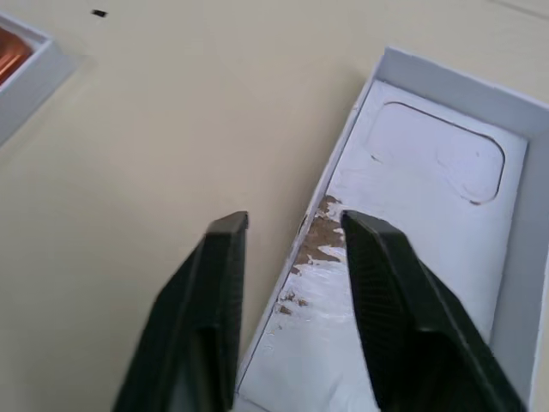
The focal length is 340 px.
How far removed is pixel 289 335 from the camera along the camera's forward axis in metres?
0.154

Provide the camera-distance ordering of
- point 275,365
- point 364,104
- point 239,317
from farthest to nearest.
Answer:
point 364,104, point 275,365, point 239,317

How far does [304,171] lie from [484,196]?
10.2 centimetres

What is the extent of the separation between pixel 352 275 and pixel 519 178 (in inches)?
6.65

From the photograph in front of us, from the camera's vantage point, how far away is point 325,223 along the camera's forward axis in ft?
0.588

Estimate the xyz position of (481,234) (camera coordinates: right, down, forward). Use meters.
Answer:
(0.114, 0.016, 0.182)

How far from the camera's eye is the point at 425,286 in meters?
0.063

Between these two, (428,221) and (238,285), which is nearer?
(238,285)

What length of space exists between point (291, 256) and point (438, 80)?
14.7 centimetres

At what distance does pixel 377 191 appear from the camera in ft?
0.618

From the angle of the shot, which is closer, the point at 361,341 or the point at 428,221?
the point at 361,341

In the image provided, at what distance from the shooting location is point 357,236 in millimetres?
86

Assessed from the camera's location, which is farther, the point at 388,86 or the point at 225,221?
the point at 388,86

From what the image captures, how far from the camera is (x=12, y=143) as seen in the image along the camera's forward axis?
188mm

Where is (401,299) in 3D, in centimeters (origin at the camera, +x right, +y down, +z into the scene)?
(2.4, 1.7, 6.1)

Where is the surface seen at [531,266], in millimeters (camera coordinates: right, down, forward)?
(127, 30, 163)

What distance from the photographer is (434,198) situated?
0.188 m

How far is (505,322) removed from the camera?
0.525 feet

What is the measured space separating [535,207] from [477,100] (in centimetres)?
7.4

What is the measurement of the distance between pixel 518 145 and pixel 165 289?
0.226 meters

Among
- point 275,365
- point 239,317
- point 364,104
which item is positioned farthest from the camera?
point 364,104

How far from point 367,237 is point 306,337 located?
93 millimetres

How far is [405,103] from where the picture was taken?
8.34 inches
